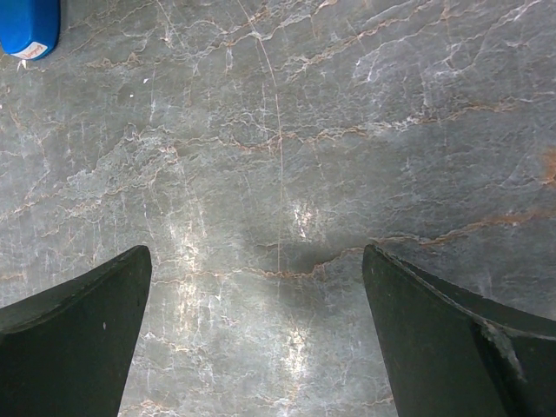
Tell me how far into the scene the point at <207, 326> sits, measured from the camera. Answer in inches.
~8 inches.
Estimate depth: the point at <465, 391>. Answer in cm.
~8 centimeters.
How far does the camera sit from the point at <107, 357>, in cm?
~10 centimeters.
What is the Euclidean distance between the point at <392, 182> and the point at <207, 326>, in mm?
~116 millimeters.
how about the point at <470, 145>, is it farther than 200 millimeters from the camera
No.
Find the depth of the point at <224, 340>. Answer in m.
~0.19 meters.
